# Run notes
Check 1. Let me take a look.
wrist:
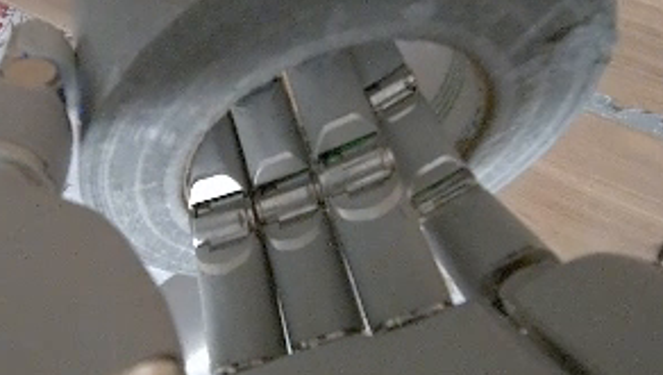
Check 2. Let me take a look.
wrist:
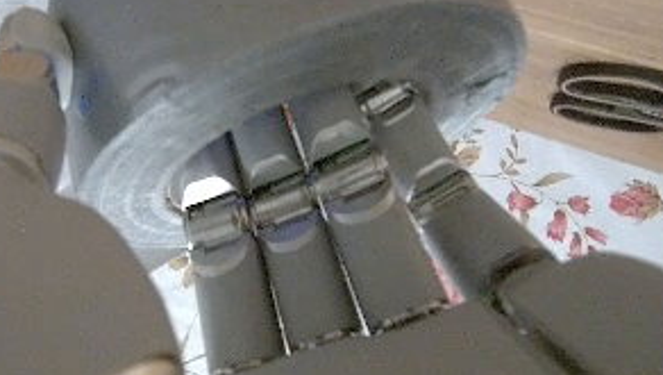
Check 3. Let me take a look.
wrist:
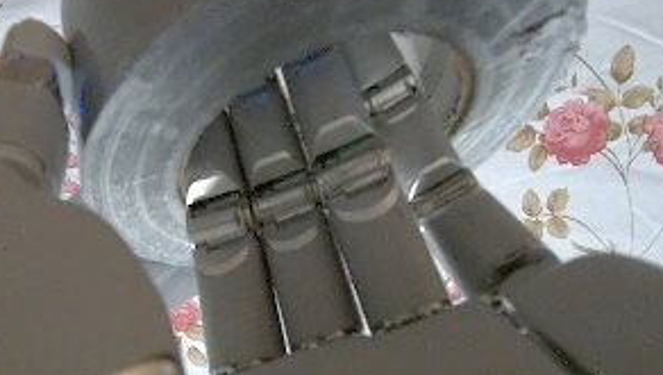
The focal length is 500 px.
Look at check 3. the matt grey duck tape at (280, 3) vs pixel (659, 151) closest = The matt grey duck tape at (280, 3)
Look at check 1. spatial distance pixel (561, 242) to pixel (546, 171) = 0.12 meters
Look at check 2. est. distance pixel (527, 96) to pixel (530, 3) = 0.13 meters
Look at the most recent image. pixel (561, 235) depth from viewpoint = 0.48 meters
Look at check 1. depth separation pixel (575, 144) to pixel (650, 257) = 0.10 meters
